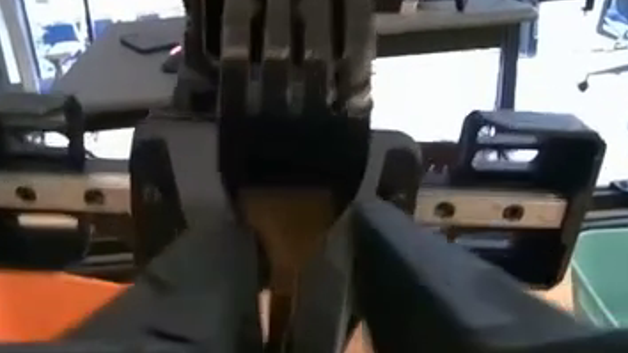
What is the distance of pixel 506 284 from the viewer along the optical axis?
0.07 metres

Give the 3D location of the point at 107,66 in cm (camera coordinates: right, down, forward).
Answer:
(-37.9, -20.1, 100.7)

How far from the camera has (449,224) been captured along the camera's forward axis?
0.18 m

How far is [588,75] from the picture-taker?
3266 mm

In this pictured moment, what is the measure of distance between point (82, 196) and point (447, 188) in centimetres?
10.7

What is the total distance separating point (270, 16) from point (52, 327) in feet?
1.46

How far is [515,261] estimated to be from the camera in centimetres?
19.3

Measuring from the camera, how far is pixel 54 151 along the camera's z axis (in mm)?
165

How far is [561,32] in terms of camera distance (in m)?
3.35

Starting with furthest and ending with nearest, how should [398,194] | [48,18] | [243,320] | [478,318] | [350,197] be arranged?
1. [48,18]
2. [398,194]
3. [350,197]
4. [243,320]
5. [478,318]

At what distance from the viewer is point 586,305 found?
43.1 cm

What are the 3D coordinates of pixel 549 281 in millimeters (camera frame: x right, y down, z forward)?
(71, 31, 189)

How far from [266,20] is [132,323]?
0.191 feet

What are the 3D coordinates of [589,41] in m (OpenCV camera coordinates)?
(1.518, -0.756, 3.324)

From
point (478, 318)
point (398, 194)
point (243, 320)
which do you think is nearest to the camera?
point (478, 318)

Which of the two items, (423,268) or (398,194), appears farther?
(398,194)

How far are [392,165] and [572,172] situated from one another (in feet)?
0.19

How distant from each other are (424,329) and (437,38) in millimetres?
858

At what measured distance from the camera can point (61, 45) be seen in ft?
10.47

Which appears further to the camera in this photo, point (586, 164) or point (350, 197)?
point (586, 164)

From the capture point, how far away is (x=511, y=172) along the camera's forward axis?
184 mm

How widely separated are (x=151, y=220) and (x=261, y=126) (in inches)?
2.59

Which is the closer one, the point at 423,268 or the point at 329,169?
the point at 423,268
